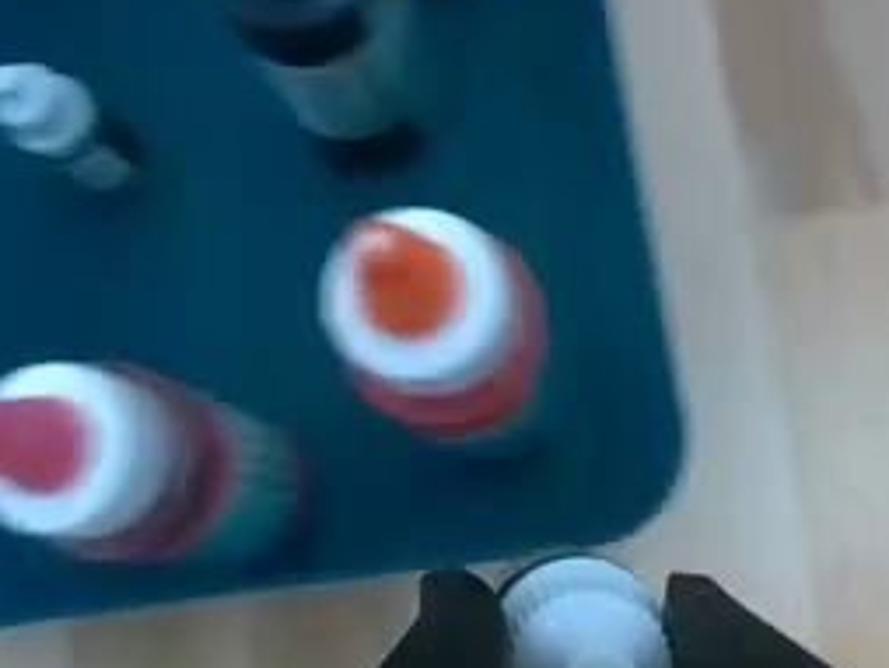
With the gripper at the image centre, which of its sides is more likely to bump the small white-capped bottle near x=40, y=106, right or left?
a) left
b) right
a
If a laser dot intended for the cap near x=414, y=288 fell on the small white-capped bottle near x=40, y=106, would the dot be off to the right or left of where it should be?
a) right
b) left
b
A laser rangefinder at the camera fires one pulse that strikes both the cap near x=414, y=288 and the small white-capped bottle near x=40, y=106. Does the reflection off the cap near x=414, y=288 come back later?
a) yes
b) no
b
